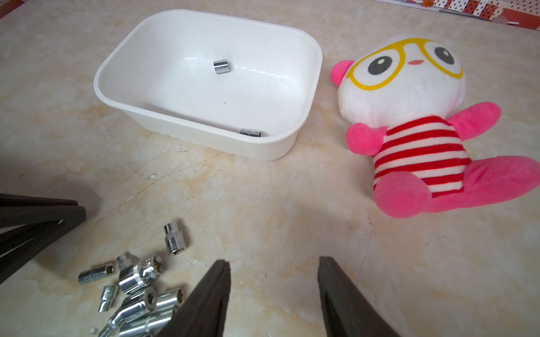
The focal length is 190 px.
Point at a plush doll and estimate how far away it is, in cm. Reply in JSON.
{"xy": [402, 88], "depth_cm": 18.0}
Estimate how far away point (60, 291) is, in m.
0.19
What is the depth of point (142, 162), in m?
0.24
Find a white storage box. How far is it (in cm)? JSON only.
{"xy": [158, 80], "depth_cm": 28.9}
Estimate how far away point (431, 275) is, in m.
0.19
